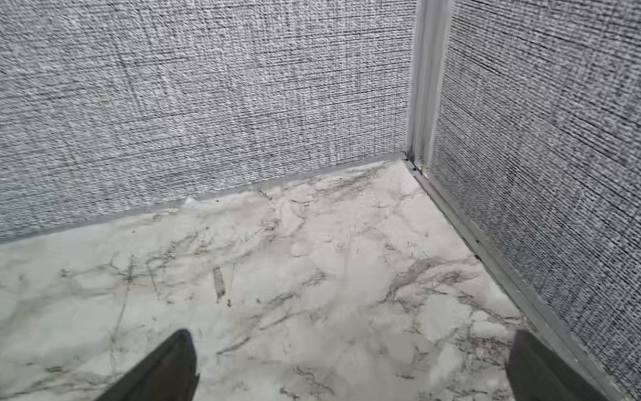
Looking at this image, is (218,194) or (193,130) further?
(218,194)

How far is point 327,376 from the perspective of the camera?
0.986 ft

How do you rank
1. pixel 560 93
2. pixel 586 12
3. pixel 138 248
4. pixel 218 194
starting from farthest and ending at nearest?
pixel 218 194 → pixel 138 248 → pixel 560 93 → pixel 586 12

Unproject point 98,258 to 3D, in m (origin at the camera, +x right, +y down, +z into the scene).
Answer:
(-0.271, 0.063, 0.438)

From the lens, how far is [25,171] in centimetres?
43.9

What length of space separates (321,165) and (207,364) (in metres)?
0.289

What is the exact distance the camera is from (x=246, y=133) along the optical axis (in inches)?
18.19

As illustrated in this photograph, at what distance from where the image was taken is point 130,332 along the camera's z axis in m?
0.359

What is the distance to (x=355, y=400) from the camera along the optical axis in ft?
0.931

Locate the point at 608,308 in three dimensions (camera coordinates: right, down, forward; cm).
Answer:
(28.8, 10.0, 30.0)

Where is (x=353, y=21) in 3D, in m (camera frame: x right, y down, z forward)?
(0.044, -0.220, 0.401)

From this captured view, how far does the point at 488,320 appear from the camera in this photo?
1.041 ft

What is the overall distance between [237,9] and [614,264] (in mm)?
473

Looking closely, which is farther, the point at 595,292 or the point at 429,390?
the point at 595,292

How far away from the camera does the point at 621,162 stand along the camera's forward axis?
25.8cm

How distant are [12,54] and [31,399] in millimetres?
321

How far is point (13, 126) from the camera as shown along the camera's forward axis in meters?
0.409

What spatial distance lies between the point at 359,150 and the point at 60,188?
40.5 centimetres

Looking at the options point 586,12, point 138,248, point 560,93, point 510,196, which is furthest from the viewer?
point 138,248

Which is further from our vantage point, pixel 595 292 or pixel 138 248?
pixel 138 248

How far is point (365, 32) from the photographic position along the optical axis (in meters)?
0.411

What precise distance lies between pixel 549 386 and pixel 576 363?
32.2cm

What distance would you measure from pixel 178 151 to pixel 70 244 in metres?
0.171
